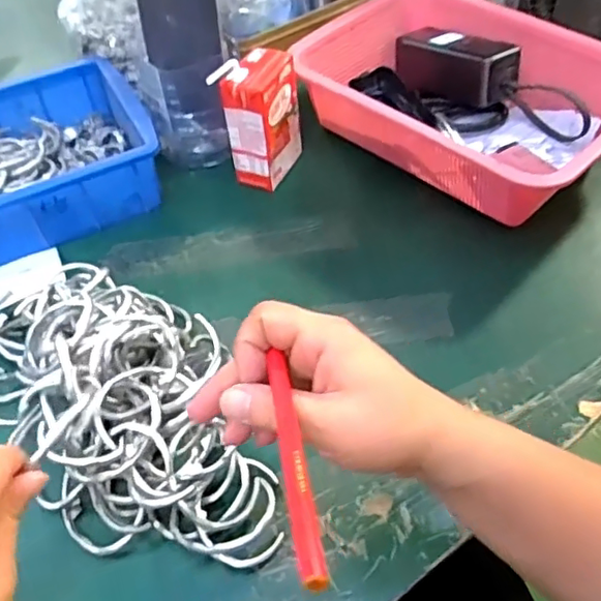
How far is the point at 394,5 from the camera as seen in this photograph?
641 mm

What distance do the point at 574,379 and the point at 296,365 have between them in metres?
0.248

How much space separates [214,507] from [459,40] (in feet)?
1.623

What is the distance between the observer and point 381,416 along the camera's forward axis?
0.912ft

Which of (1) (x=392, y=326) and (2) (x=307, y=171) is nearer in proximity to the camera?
(1) (x=392, y=326)

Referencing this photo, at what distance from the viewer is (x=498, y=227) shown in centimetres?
53.4

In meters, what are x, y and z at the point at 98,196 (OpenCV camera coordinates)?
(-0.176, -0.091, 0.536)

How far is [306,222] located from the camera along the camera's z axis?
560 millimetres

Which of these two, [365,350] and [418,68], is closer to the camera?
[365,350]

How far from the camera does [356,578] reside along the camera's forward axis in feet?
1.188

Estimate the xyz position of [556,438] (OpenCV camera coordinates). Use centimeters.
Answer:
(17.5, 9.4, 41.7)

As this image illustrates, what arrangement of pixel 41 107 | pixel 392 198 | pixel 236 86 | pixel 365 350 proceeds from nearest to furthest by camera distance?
pixel 365 350 < pixel 236 86 < pixel 392 198 < pixel 41 107

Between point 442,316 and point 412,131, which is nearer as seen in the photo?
point 442,316

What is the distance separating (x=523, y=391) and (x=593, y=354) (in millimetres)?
68

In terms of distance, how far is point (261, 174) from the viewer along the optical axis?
22.29 inches

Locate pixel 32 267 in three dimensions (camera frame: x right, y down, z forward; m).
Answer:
(-0.230, -0.028, 0.529)

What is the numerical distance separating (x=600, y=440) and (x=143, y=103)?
3.313 ft

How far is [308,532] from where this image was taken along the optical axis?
22.0 cm

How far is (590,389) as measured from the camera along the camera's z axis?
43.5cm

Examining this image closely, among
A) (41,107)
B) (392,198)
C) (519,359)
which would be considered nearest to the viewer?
(519,359)

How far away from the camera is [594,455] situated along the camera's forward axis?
113.2 cm

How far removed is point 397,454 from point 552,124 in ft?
1.409

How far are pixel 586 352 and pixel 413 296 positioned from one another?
13.5 cm
